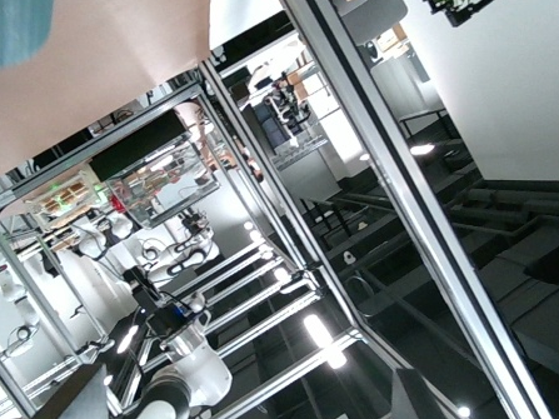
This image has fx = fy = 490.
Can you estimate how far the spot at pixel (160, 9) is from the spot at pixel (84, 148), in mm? Around 1437 millimeters.
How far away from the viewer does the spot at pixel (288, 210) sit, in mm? The spot at pixel (288, 210) sits about 1816 millimeters away.
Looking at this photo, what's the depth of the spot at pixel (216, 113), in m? Roughly 2.469 meters.
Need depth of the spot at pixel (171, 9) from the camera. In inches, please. Approximately 43.7 inches.
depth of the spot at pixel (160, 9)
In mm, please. About 1071 millimeters.
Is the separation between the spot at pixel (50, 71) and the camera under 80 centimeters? Nope
